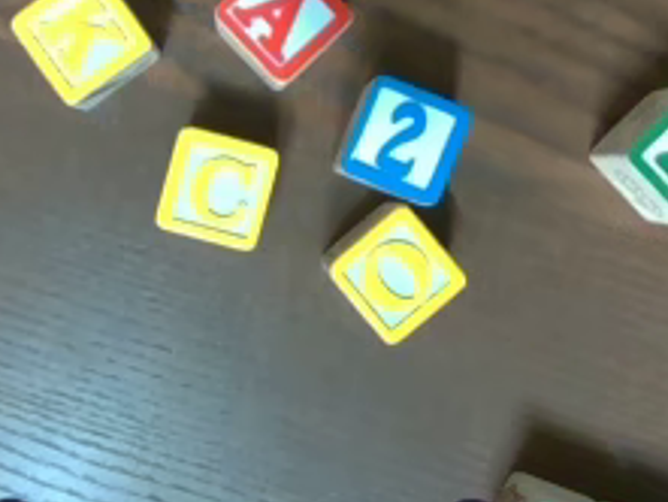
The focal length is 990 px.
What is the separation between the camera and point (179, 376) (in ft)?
1.022

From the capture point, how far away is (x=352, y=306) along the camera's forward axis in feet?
1.033

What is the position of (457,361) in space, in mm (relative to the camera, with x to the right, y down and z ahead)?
(38, 35, 320)

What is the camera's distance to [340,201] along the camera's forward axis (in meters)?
0.311

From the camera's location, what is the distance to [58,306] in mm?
305

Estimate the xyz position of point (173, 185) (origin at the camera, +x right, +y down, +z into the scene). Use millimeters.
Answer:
(-46, -19, 276)

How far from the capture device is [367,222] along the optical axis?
11.50 inches

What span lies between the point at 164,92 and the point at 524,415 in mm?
153

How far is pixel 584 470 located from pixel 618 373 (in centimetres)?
3.3

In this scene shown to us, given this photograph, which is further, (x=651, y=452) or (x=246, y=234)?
(x=651, y=452)

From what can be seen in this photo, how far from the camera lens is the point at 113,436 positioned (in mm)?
311

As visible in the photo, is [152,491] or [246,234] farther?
[152,491]

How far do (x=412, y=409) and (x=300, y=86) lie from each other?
10.9 centimetres

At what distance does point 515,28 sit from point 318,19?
0.232 ft

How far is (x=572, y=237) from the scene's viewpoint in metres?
0.320

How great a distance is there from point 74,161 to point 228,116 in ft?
0.166

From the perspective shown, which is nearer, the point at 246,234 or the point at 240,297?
the point at 246,234

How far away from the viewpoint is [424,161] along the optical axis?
282 millimetres

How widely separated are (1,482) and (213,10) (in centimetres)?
16.5

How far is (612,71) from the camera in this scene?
0.316 meters

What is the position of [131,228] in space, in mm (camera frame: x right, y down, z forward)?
(-65, -7, 306)
